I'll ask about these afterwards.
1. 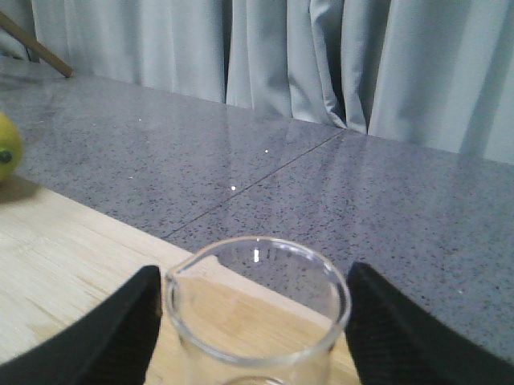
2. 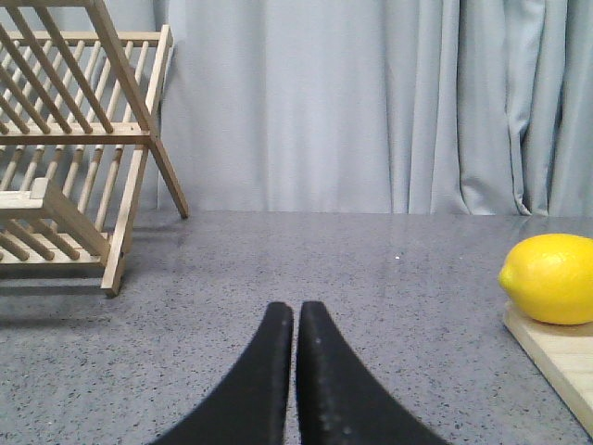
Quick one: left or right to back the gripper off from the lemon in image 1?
Right

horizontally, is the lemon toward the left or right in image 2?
Right

